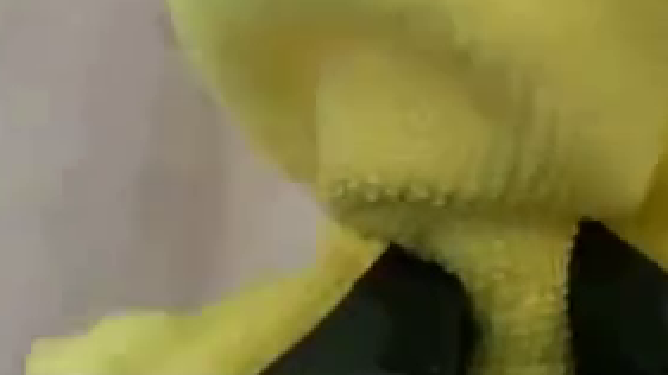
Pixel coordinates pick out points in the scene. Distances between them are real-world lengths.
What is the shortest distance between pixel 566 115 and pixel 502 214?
0.01m

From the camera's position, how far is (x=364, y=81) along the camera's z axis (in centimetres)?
8.0

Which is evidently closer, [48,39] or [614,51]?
[614,51]

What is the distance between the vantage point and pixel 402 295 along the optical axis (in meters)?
0.07

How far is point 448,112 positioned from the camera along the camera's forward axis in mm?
77

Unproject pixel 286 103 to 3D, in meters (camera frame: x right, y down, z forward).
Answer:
(-0.005, -0.010, 0.089)

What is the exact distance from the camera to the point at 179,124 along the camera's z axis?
35.3cm

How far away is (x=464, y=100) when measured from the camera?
7.6cm

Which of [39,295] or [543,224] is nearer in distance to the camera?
[543,224]

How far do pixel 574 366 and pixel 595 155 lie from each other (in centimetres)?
2.2

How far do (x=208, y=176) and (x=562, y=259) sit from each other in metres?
0.27

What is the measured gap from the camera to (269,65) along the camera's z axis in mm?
86

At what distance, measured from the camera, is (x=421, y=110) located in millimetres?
78

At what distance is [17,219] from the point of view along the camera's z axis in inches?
12.44

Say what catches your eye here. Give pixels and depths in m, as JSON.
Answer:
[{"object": "bunched yellow cloth", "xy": [479, 27], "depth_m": 0.073}]

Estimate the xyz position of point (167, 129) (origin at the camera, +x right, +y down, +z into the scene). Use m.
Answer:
(-0.072, -0.027, 0.350)

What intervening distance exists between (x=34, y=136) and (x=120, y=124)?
0.111ft

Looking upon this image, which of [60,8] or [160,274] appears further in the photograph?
[60,8]
